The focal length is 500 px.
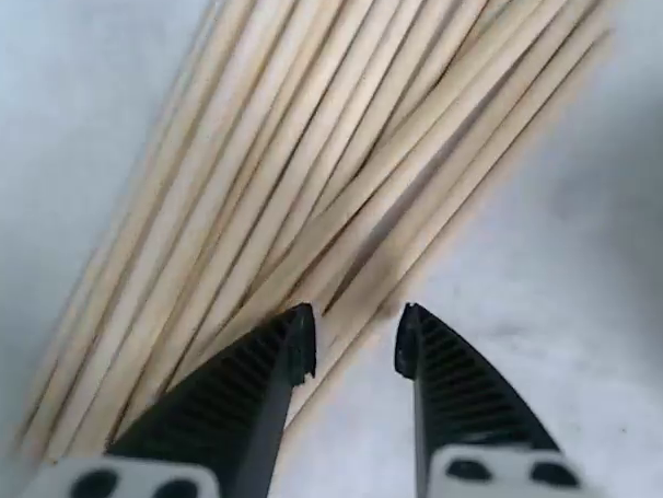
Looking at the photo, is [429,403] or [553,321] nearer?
[429,403]

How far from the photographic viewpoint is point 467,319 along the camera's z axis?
0.501ft

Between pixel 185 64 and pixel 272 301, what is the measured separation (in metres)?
0.075

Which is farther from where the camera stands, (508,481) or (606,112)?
(606,112)

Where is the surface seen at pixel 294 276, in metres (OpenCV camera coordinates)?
(-0.011, 0.008, 0.151)

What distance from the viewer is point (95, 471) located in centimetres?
7.6

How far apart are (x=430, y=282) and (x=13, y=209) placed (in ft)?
0.434

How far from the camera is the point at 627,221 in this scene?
14.2 centimetres

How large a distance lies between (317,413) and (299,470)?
0.020m

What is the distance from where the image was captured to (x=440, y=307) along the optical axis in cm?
15.3

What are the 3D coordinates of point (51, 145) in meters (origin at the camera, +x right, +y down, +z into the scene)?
(-0.086, -0.032, 0.154)

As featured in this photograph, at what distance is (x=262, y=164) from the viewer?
0.485ft

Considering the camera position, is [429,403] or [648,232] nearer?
[429,403]

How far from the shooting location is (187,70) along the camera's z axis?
0.146 m

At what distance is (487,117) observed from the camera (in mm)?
143

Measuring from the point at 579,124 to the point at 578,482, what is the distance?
0.102 meters

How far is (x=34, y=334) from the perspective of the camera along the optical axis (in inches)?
6.38

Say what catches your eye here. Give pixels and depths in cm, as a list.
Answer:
- sheaf (317,182): 14.9 cm
